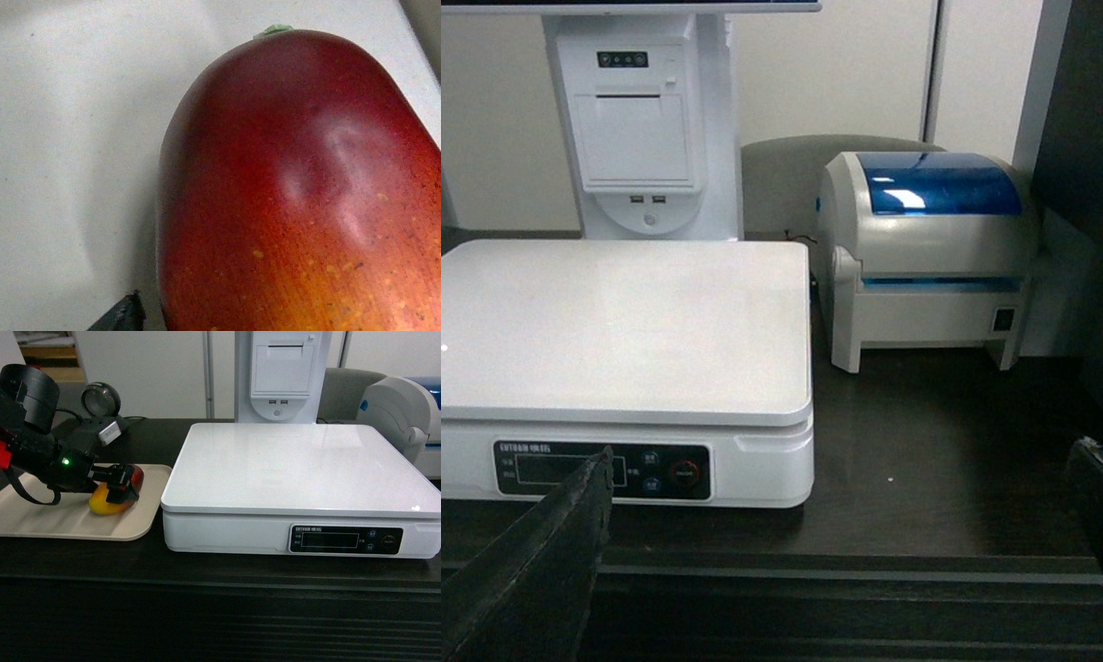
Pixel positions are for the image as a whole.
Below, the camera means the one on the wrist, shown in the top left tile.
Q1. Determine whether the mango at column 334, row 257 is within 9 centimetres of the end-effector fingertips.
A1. yes

